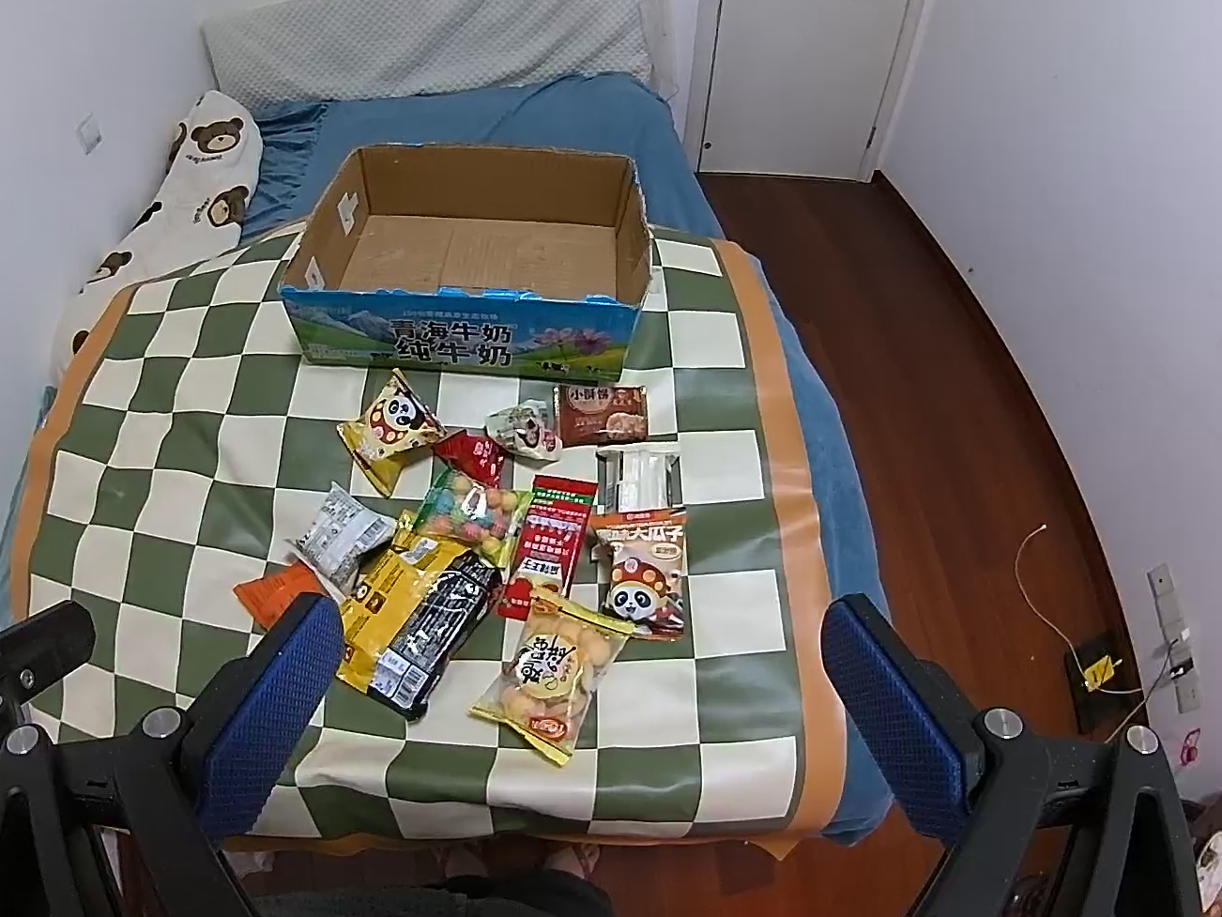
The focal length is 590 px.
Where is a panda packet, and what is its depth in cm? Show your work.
Location: (649, 558)
Endpoints: (638, 510), (641, 637)
Size in the image = √((641 - 638)² + (637 - 510)²) = 127 px
Physical size ≈ 10.2 cm
Depth = focal length × physical size / size in the image = 590 × 10.2 / 127 = 47.4 cm
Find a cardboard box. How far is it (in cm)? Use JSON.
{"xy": [435, 258], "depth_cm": 61.4}
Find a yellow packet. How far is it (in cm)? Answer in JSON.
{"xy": [540, 695], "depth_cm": 40.2}
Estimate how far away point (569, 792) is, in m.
0.373
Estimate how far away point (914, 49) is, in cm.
137.1
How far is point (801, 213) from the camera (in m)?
1.833
